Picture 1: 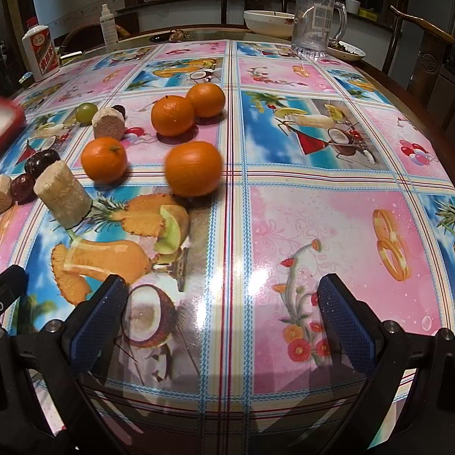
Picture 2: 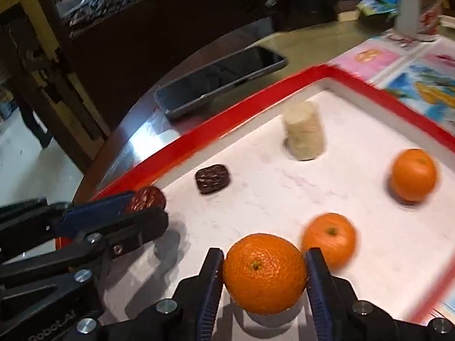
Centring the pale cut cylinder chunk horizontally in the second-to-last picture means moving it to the right.
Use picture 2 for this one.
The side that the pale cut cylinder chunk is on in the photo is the right.
